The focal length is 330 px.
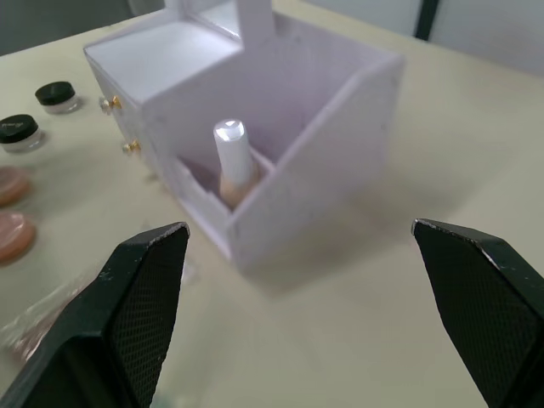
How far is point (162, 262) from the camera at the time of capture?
0.256 feet

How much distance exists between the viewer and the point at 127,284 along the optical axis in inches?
2.43

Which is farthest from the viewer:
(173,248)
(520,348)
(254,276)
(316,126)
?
(254,276)

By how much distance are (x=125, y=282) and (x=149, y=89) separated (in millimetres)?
260

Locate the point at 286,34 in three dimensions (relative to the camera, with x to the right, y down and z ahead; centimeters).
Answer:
(1.1, -15.9, 31.8)

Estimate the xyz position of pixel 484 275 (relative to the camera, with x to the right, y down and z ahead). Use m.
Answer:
(0.044, 0.016, 0.069)

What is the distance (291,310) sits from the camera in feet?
0.872

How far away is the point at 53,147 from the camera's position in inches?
17.55

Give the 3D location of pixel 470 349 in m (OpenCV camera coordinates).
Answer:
(0.044, 0.034, 0.075)

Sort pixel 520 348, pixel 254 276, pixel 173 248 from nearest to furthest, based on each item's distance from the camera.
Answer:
1. pixel 520 348
2. pixel 173 248
3. pixel 254 276

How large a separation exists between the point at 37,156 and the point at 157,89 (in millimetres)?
263

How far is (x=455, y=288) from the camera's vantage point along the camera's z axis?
8.1cm

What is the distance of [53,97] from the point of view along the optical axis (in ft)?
1.593

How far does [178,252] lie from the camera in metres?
0.090

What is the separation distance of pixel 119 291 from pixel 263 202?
0.194 metres

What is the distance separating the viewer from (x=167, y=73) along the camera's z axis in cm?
30.4

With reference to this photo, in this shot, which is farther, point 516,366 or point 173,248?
point 173,248

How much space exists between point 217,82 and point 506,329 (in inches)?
11.22

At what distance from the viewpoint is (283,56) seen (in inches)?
12.91

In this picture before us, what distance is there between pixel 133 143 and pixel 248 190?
0.581 ft

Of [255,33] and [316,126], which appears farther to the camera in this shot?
[255,33]

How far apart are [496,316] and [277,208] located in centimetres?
20.9

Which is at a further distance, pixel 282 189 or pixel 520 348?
pixel 282 189
